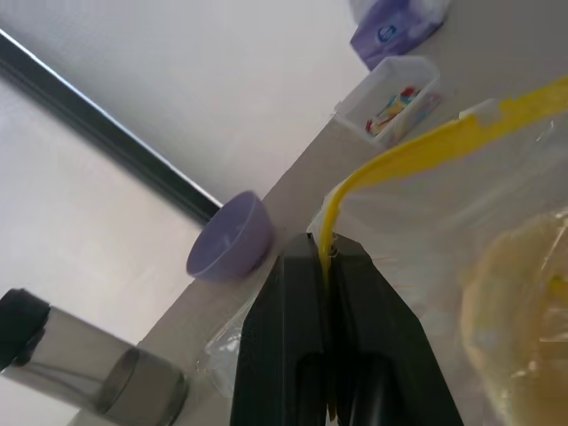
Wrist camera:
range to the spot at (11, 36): 0.660 m
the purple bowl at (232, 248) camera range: 0.429 m
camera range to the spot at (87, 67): 0.704 m
